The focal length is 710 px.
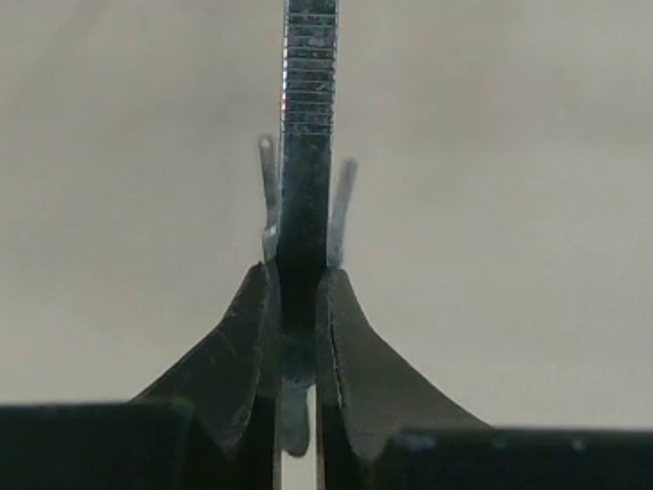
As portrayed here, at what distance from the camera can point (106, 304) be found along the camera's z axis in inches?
9.90

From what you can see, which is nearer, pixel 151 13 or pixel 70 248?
pixel 151 13

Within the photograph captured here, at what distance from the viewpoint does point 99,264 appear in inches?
9.57

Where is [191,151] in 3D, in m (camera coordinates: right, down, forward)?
(-0.043, -0.029, 0.220)

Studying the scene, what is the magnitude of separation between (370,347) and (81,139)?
15.2 cm

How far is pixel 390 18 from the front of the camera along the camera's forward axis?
197 millimetres

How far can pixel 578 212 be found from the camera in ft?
0.739

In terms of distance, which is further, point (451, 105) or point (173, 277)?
point (173, 277)

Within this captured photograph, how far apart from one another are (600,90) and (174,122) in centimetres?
12.7

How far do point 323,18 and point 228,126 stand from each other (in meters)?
0.101

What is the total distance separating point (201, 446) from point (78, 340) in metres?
0.236

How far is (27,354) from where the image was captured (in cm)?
26.5

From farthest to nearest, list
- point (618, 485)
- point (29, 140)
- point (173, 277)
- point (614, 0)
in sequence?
point (173, 277)
point (29, 140)
point (614, 0)
point (618, 485)

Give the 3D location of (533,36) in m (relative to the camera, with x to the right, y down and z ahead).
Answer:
(0.059, -0.059, 0.198)

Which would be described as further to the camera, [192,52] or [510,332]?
[510,332]

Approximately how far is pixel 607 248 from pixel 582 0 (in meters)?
0.081

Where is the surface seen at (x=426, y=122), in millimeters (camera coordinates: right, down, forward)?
(30, -37, 213)

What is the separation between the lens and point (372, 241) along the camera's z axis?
0.234m

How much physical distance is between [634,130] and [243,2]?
0.399 ft

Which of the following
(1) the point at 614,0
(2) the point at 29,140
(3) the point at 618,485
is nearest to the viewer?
(3) the point at 618,485

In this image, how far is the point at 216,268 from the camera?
24.2cm

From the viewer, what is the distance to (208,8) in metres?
0.198

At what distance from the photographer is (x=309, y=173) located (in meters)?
0.131
